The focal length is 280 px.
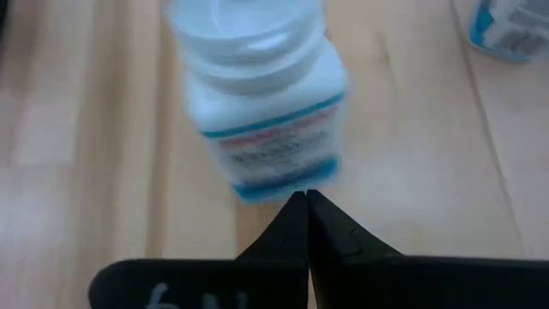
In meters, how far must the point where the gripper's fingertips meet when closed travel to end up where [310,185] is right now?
0.025

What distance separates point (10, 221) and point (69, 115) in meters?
0.062

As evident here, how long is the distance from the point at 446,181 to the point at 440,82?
2.15 inches

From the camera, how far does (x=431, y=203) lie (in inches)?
5.29

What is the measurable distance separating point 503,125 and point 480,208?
4.6 cm

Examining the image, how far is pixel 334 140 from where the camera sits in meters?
0.111

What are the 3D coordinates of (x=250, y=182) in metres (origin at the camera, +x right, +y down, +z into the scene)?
(-0.011, 0.010, 0.115)

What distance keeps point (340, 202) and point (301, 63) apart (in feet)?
0.265

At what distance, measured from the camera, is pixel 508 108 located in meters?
0.145

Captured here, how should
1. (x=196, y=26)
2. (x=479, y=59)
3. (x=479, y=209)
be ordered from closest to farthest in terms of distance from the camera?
(x=196, y=26) → (x=479, y=209) → (x=479, y=59)

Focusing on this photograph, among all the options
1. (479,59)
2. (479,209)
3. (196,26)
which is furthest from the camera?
(479,59)

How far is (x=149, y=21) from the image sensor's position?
0.565 feet

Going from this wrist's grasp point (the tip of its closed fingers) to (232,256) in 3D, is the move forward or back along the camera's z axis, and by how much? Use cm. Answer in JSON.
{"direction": "forward", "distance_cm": 2.4}

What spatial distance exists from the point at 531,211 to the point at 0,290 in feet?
0.840

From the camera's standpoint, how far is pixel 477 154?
0.140 metres

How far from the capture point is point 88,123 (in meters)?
0.156

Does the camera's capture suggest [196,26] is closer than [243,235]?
Yes

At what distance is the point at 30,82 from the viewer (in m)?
0.165

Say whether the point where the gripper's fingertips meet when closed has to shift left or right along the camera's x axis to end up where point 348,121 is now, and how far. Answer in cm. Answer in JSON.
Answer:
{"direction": "right", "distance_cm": 2.7}

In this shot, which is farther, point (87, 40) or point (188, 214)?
point (87, 40)

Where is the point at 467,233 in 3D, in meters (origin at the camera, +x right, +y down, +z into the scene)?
(0.089, 0.036, 0.130)

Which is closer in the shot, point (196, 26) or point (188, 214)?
point (196, 26)

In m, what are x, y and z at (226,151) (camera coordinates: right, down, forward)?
(-0.017, -0.002, 0.095)

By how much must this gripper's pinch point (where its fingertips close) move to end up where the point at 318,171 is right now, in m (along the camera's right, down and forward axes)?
(0.008, -0.012, 0.016)

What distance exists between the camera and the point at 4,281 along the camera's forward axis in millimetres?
135

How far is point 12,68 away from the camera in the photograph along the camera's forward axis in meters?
0.168

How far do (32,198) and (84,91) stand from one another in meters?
0.064
